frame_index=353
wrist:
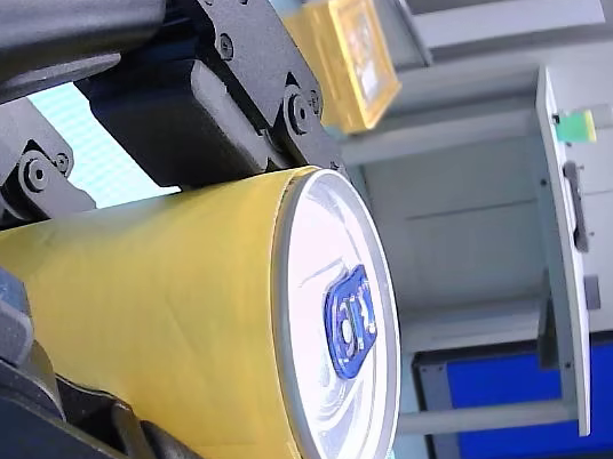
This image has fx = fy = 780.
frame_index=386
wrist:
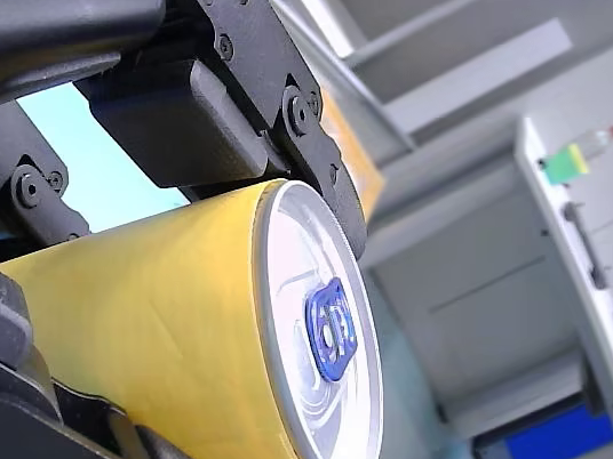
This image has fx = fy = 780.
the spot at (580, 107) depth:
219 cm
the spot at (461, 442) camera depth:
258 cm
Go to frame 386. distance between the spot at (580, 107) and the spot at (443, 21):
57 cm
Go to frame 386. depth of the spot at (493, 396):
248 cm
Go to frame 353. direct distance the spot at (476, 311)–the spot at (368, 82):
112 cm
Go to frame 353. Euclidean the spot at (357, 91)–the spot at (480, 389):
145 cm
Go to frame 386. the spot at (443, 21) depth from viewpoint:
246 cm
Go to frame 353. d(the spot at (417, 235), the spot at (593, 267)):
63 cm
